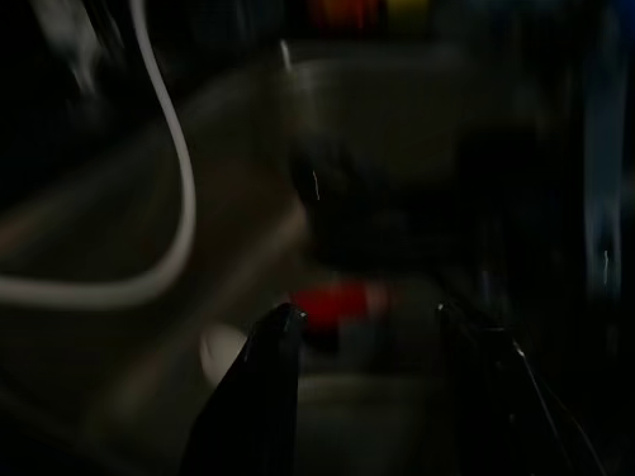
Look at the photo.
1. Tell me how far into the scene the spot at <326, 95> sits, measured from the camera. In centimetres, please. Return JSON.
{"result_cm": 61.3}
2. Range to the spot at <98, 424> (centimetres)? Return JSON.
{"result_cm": 43.0}
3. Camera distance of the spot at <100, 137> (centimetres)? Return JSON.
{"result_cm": 45.7}
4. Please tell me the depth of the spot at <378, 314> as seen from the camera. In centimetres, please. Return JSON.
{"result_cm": 47.3}
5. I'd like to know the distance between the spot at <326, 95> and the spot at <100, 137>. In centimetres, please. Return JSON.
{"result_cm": 26.8}
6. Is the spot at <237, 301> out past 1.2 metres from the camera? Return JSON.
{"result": false}
